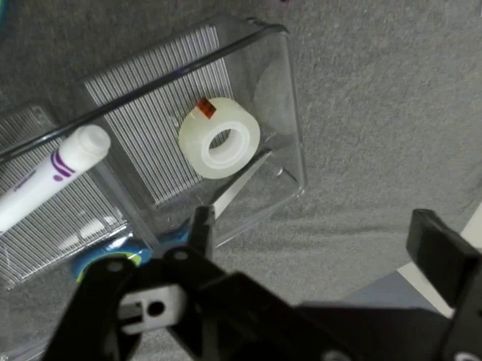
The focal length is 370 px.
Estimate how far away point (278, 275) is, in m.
0.47
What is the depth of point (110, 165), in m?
0.24
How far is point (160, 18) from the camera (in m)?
0.20
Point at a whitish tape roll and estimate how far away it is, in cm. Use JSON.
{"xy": [219, 138], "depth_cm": 26.8}
